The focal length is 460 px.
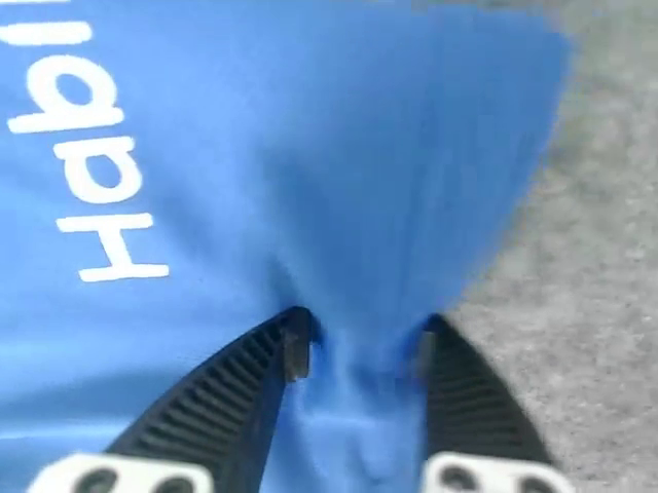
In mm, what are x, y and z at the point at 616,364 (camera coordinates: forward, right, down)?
(124, 74, 31)

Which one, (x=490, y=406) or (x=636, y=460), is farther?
(x=636, y=460)

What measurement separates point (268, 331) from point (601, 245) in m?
0.083

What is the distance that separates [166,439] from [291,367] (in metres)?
0.044

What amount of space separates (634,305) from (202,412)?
105mm

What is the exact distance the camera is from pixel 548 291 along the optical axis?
0.381 ft

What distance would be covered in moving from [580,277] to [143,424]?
0.101 metres

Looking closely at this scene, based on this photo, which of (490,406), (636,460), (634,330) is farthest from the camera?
(636,460)

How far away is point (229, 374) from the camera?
100 millimetres

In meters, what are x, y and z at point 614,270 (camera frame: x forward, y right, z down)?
(0.112, 0.066, 0.006)

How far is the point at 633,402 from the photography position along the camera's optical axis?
0.428 feet

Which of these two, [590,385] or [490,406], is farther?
[590,385]

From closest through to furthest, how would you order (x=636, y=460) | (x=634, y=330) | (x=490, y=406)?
(x=490, y=406) → (x=634, y=330) → (x=636, y=460)

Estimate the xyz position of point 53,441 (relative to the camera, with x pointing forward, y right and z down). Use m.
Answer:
(0.142, -0.088, 0.060)

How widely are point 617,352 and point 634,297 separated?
0.017m

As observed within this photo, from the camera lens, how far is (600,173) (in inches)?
4.00

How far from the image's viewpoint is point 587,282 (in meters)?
0.114

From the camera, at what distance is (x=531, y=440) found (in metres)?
0.083

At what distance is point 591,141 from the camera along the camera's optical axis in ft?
0.324

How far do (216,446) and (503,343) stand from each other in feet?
0.258

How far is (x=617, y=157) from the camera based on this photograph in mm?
100

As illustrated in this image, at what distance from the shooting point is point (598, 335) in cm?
12.0
